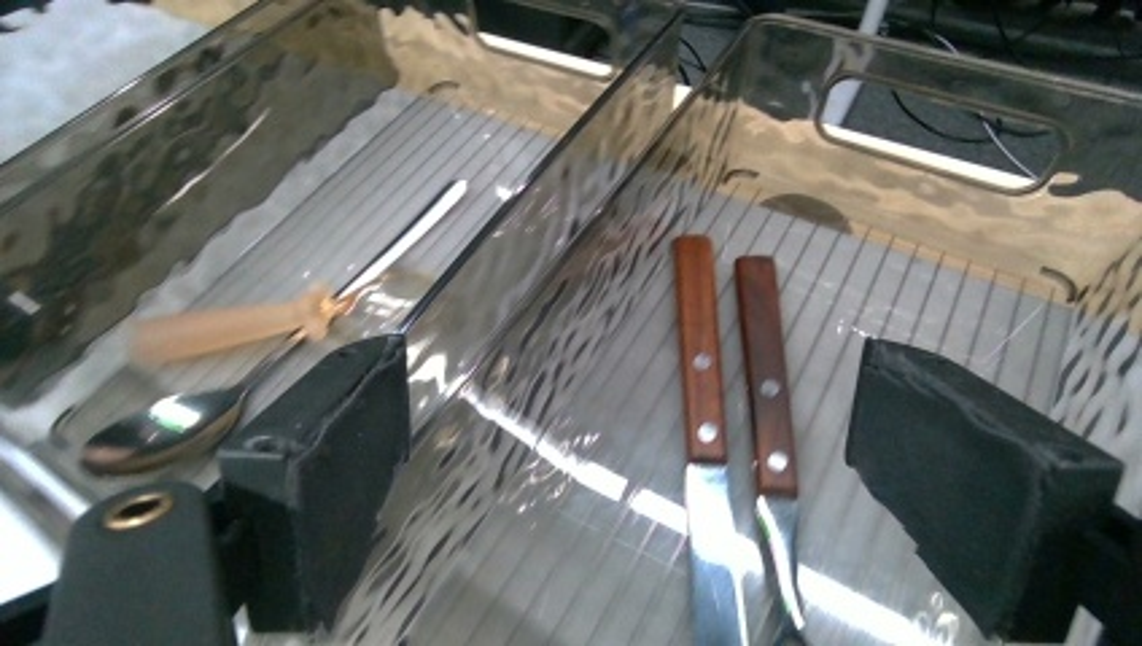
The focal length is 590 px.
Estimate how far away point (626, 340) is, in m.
0.231
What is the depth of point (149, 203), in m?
0.246
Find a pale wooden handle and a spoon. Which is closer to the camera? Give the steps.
Pale wooden handle: pixel (222, 327), depth ≈ 23.9 cm
Spoon: pixel (173, 426), depth ≈ 20.9 cm
Depths: 20.9 < 23.9
Closer: spoon
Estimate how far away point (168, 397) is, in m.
0.234
